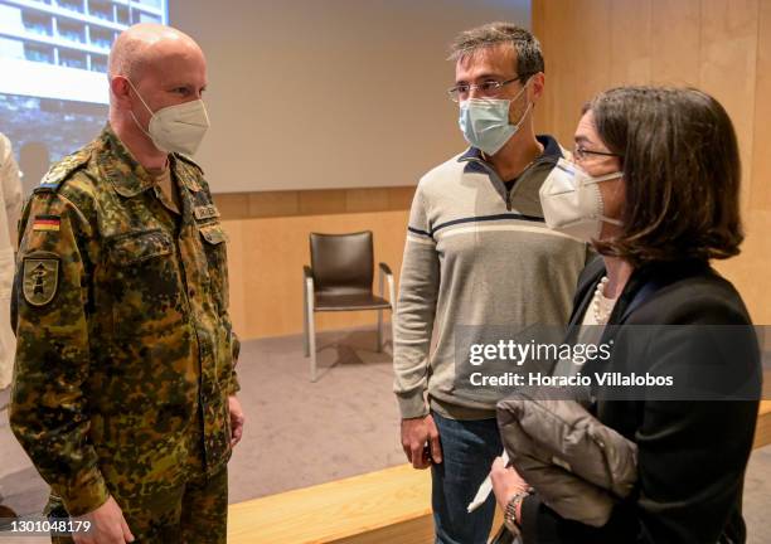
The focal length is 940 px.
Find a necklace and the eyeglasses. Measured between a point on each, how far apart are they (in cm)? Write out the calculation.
Necklace: pixel (601, 302), depth ≈ 134.4 cm
Eyeglasses: pixel (484, 87), depth ≈ 172.2 cm
Difference across the image ≈ 40.4 cm
Depth difference = 172.2 − 134.4 = 37.8 cm
Total distance = √(difference across the image² + depth difference²) = √(40.4² + 37.8²) = 55.3 cm
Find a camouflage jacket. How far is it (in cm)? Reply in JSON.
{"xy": [120, 326], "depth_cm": 141.0}
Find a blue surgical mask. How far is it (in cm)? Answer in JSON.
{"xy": [489, 122], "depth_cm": 170.2}
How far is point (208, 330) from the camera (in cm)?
152.4
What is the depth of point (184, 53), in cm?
149.2
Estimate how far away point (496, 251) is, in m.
1.631
